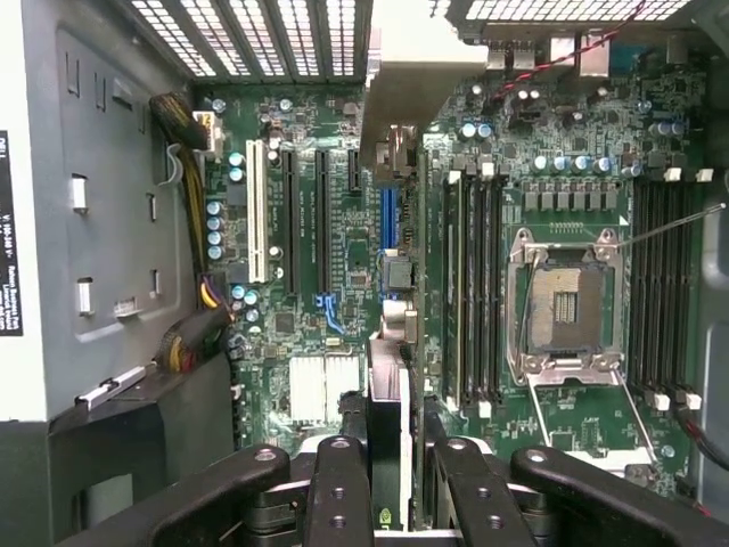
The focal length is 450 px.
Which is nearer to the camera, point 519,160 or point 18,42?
point 18,42

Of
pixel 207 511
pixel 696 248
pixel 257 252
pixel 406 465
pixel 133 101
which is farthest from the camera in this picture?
pixel 696 248

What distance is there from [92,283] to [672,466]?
1.195 ft

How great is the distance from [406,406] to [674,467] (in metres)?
0.29

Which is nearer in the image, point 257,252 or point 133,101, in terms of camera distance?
point 133,101

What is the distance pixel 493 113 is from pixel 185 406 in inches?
9.54

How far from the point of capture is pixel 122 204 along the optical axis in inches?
7.75

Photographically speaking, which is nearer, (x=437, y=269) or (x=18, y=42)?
(x=18, y=42)

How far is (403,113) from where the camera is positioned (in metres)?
0.12

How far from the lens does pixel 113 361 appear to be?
0.18 meters

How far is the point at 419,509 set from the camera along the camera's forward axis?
0.12 meters

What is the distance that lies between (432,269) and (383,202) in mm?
53

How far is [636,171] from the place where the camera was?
281 millimetres

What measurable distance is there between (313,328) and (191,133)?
13.5cm

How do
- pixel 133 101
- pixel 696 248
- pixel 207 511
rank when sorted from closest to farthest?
1. pixel 207 511
2. pixel 133 101
3. pixel 696 248

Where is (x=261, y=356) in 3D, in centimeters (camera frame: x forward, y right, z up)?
(28.9, -6.6, -5.0)

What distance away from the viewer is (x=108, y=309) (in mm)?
184

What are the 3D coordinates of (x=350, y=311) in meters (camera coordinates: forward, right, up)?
(0.287, -0.008, -0.021)

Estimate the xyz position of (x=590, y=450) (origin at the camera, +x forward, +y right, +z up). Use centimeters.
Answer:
(30.0, 15.3, -11.6)

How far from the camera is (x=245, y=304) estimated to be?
0.936ft

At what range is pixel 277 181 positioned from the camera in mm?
282

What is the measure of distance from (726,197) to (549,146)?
11.3 centimetres

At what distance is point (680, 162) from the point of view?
0.28m
